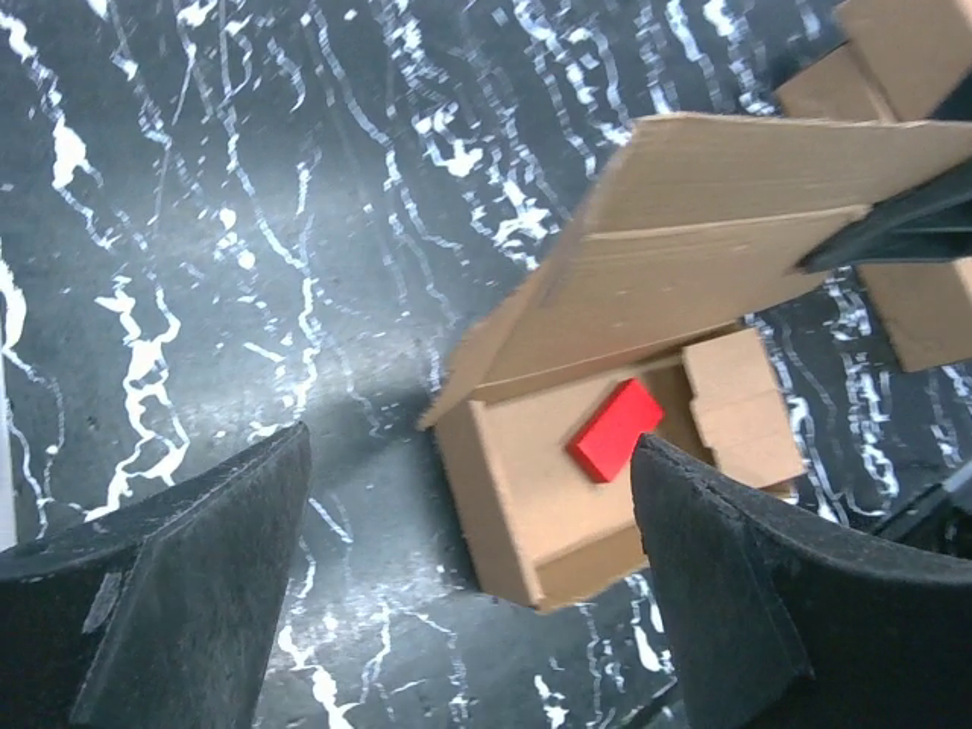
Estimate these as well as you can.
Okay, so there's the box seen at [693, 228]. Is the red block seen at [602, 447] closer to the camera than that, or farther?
farther
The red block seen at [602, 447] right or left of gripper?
right
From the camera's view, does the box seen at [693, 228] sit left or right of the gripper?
right
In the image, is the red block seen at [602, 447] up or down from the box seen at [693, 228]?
down
